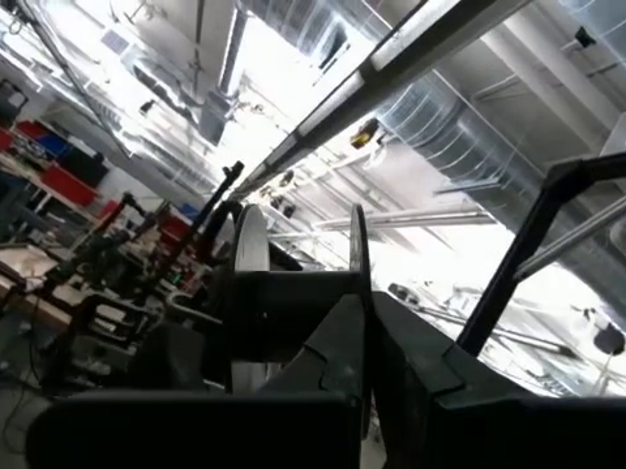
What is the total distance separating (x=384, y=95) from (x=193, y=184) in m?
3.900

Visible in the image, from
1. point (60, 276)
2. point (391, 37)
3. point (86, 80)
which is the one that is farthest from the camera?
point (86, 80)

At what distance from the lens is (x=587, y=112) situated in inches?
91.33

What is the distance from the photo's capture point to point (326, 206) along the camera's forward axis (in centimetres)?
563.7

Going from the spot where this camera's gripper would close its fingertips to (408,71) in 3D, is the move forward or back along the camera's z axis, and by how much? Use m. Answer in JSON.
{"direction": "forward", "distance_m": 1.616}

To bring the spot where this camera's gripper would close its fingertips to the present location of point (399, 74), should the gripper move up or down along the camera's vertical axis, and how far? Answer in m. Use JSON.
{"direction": "up", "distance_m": 0.693}

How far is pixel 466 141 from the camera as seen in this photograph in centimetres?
277.7

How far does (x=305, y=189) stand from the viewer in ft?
18.743

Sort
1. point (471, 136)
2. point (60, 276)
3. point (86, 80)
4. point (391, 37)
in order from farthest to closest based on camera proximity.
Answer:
1. point (86, 80)
2. point (471, 136)
3. point (60, 276)
4. point (391, 37)

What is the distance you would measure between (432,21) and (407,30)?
173 mm

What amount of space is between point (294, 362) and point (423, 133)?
293.1cm

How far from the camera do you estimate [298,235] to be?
566.8 centimetres

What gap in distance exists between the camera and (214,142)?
544.1cm

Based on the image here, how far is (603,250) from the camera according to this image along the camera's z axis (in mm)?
2743

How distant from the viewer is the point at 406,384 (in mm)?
68

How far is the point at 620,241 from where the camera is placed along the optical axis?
7.816 ft

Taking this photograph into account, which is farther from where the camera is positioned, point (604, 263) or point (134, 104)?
point (134, 104)

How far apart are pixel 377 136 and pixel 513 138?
1258 mm

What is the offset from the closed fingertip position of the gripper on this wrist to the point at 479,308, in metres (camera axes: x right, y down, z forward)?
(0.274, 0.107, 0.609)

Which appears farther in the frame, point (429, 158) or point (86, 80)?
point (86, 80)

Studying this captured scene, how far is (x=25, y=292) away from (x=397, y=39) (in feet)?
6.299

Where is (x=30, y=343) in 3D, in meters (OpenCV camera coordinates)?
(-1.434, 0.554, 2.143)

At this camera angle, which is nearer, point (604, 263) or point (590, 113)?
point (590, 113)

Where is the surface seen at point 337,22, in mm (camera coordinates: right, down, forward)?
(139, -1220, 2425)

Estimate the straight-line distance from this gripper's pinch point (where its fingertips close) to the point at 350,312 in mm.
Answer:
20

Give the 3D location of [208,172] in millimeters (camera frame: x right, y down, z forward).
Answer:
(-1353, -798, 5476)

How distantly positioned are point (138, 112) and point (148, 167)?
2.224 feet
